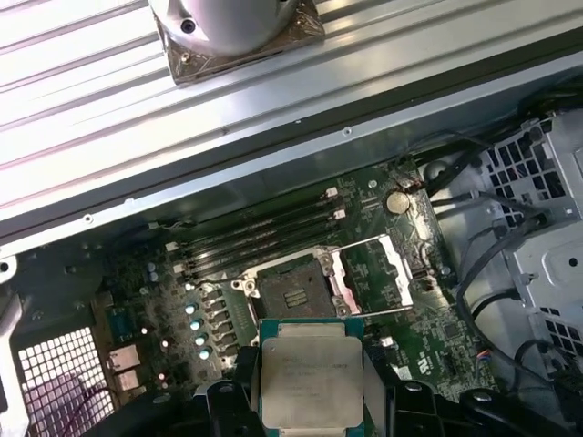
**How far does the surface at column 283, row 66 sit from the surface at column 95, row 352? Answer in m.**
0.310

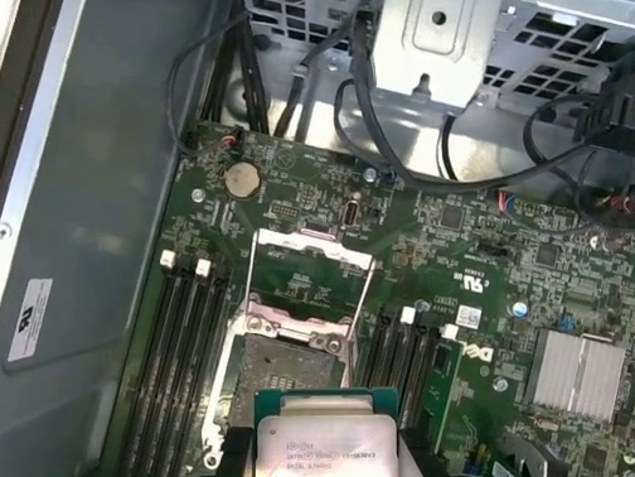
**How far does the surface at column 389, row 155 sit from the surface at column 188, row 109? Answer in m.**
0.123

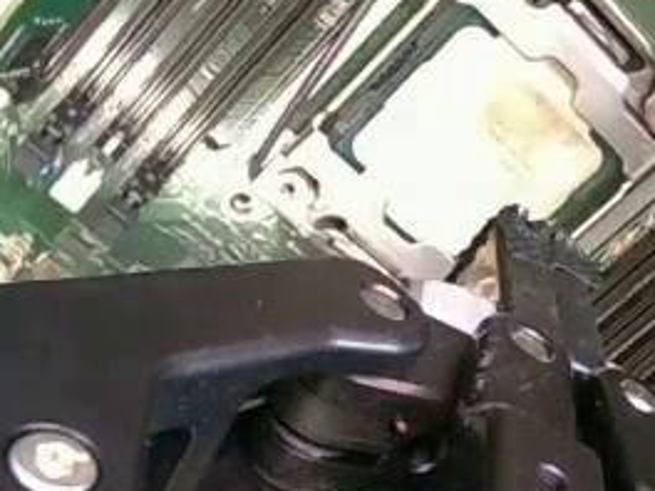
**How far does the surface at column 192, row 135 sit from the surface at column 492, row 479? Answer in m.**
0.151

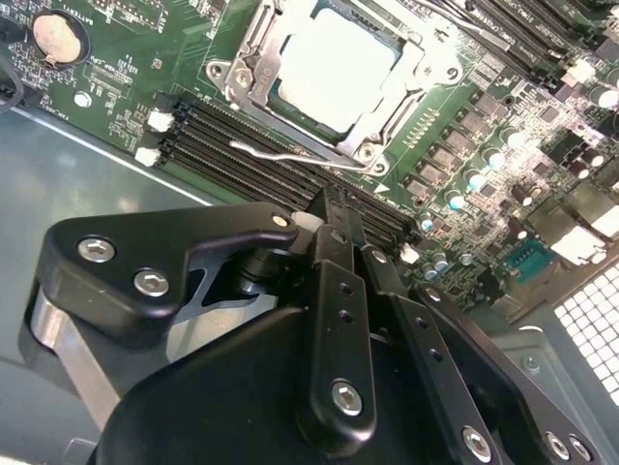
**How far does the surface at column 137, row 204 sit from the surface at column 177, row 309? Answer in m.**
0.138

